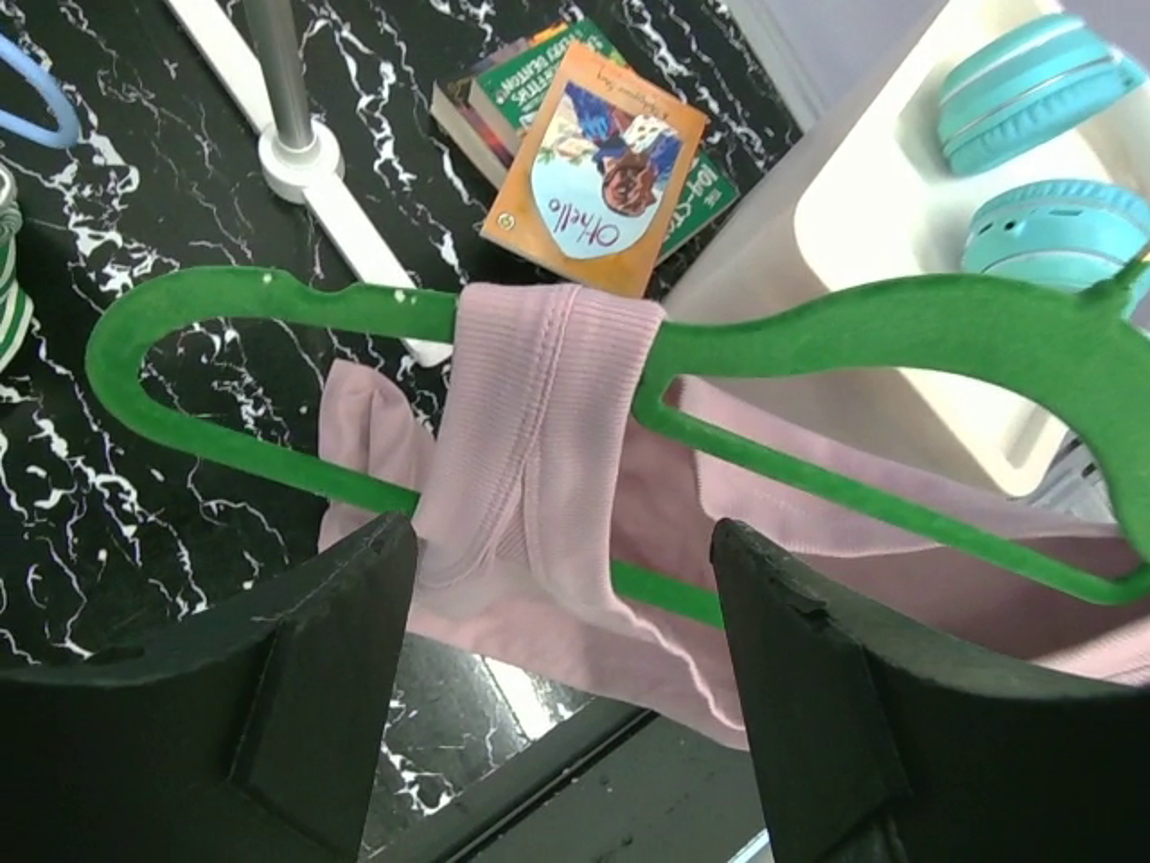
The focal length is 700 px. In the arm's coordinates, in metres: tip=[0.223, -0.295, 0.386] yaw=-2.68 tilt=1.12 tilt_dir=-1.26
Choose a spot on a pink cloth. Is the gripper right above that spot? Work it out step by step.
Pink cloth: at (545, 484)
Where the gripper would land: (535, 540)
Offset right in the picture: about 0.000 m
Offset up in the picture: about 0.013 m
Picture right, in the arm's axes = (cos(yaw), sin(yaw)) = (cos(-2.68), sin(-2.68)) = (-0.895, -0.445)
Picture up, in the arm's axes = (-sin(yaw), cos(yaw)) = (0.445, -0.895)
Move = offset right * picture right + offset up * picture up = 0.000 * (-0.895, -0.445) + 0.013 * (0.445, -0.895) = (0.006, -0.012) m
Target = tip + move = (0.223, -0.295) + (0.006, -0.012) = (0.229, -0.307) m
Length of the move = sqrt(0.006^2 + (-0.012)^2) = 0.013 m
Lined up (within 0.02 m)? 0.013 < 0.02, so yes
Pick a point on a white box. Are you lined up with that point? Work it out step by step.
White box: at (865, 205)
Where the gripper would land: (535, 540)
Offset right in the picture: about 0.198 m
Offset up in the picture: about 0.190 m
Picture right, in the arm's axes = (cos(yaw), sin(yaw)) = (cos(-2.68), sin(-2.68)) = (-0.895, -0.445)
Picture up, in the arm's axes = (-sin(yaw), cos(yaw)) = (0.445, -0.895)
Move = offset right * picture right + offset up * picture up = 0.198 * (-0.895, -0.445) + 0.190 * (0.445, -0.895) = (-0.093, -0.258) m
Target = tip + move = (0.223, -0.295) + (-0.093, -0.258) = (0.130, -0.553) m
Length of the move = sqrt((-0.093)^2 + (-0.258)^2) = 0.274 m
Lined up (within 0.02 m)? 0.274 >= 0.02, so no
